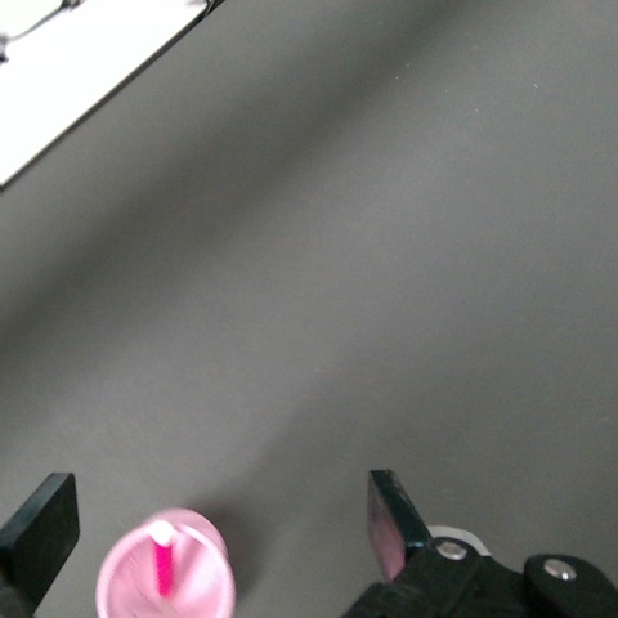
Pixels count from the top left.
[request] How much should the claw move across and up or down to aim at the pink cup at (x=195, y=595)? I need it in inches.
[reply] Left: 1.5 inches / down: 7.1 inches
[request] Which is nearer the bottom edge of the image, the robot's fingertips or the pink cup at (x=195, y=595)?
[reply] The pink cup at (x=195, y=595)
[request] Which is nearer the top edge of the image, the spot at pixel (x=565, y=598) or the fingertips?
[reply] The fingertips
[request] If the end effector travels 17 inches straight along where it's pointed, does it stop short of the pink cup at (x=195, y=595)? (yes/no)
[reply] No
